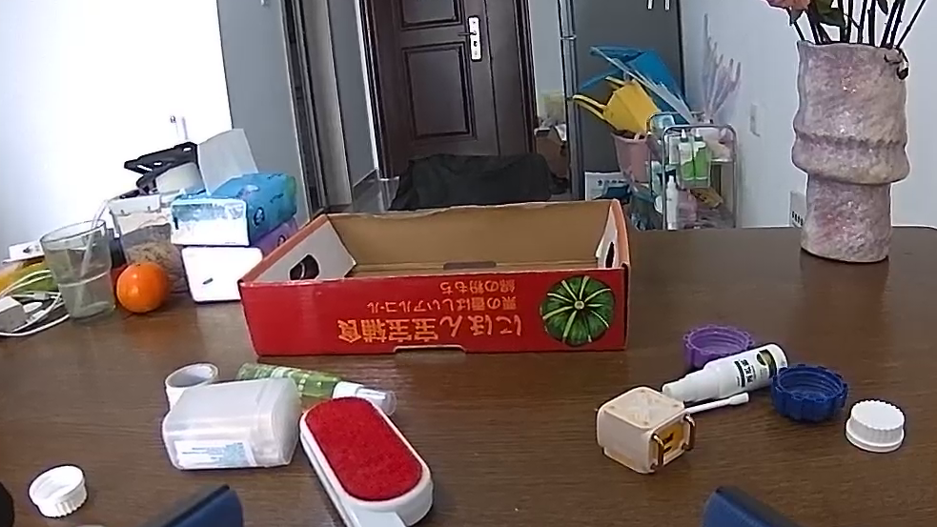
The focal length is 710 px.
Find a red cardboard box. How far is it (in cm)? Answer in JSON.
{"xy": [438, 315], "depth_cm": 56.9}
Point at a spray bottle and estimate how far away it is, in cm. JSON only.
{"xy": [727, 375], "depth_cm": 46.0}
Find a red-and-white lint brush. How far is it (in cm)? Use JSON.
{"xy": [379, 495], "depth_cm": 36.8}
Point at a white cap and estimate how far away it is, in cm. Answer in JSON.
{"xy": [57, 490], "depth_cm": 40.3}
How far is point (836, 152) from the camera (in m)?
0.660
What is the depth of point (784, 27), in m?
1.577
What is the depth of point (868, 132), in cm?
63.2
